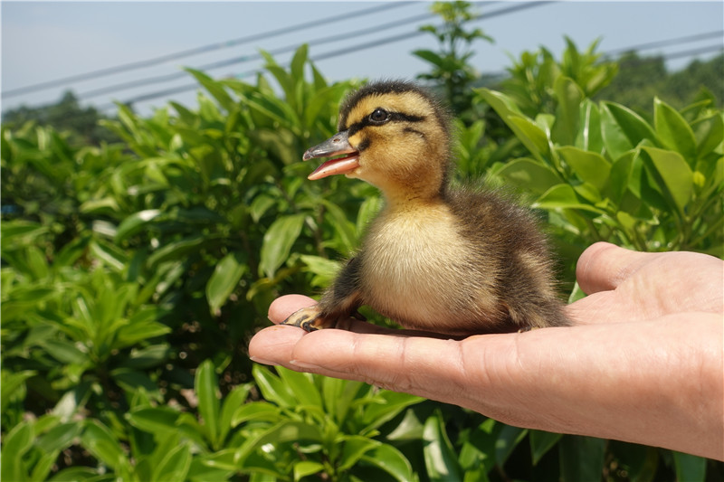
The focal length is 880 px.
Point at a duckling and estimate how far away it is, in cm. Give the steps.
Location: (430, 230)
Endpoints: (343, 102), (500, 330)
Apparent size = sqrt((500 - 343)**2 + (330 - 102)**2) = 277 px
Actual size ~ 10.0 cm
Depth = focal length * actual size / apparent size = 880 * 10.0 / 277 = 31.8 cm
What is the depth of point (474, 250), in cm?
30.7
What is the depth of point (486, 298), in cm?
30.4
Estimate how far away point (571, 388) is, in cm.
27.9
